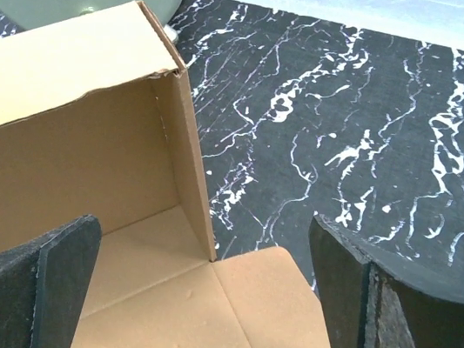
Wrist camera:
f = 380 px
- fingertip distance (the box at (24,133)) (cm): 12.4
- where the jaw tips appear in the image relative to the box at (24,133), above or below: below
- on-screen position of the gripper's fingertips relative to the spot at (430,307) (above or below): above
